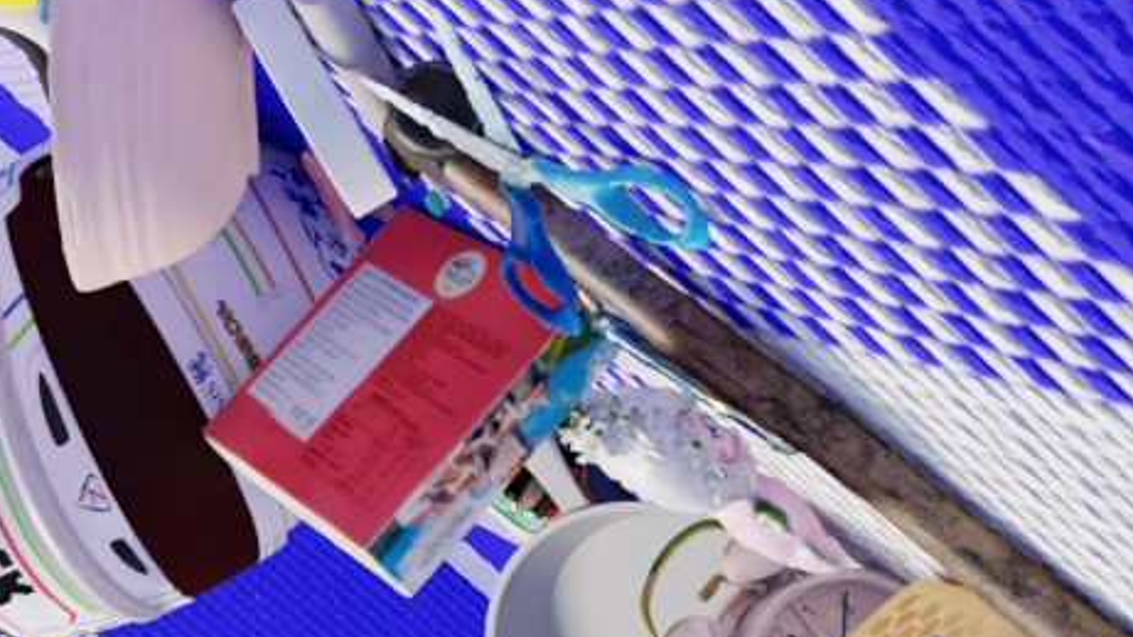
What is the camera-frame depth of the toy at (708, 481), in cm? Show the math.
Opposite edges: (596, 388), (826, 572)
True size across the view: about 10.3 cm
Size in the image = sqrt((826 - 596)^2 + (572 - 388)^2) = 295 px
Focal length: about 2260 px
Depth = focal length * true size / size in the image = 2260 * 10.3 / 295 = 78.9 cm
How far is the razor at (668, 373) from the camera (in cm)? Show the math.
Opposite edges: (592, 308), (790, 456)
True size across the view: about 9.6 cm
Size in the image = sqrt((790 - 592)^2 + (456 - 308)^2) = 247 px
Depth = focal length * true size / size in the image = 2260 * 9.6 / 247 = 87.8 cm
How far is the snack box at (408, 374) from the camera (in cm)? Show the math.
Opposite edges: (503, 248), (285, 509)
True size across the view: about 14.8 cm
Size in the image = sqrt((503 - 285)^2 + (509 - 248)^2) = 340 px
Depth = focal length * true size / size in the image = 2260 * 14.8 / 340 = 98.4 cm
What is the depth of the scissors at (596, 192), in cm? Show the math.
Opposite edges: (382, 81), (557, 325)
True size across the view: about 9.8 cm
Size in the image = sqrt((557 - 382)^2 + (325 - 81)^2) = 300 px
Depth = focal length * true size / size in the image = 2260 * 9.8 / 300 = 73.8 cm
